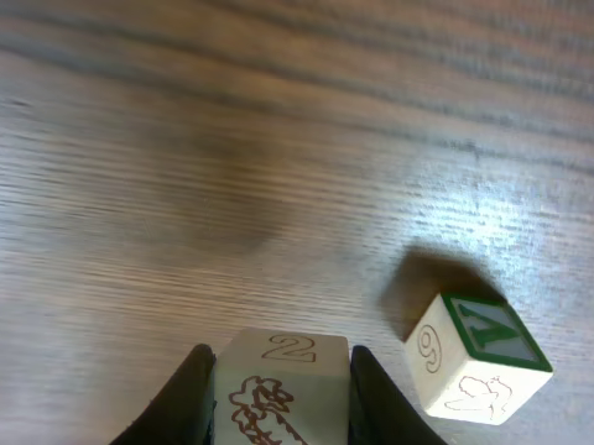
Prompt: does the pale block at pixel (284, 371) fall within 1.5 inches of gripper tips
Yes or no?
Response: Yes

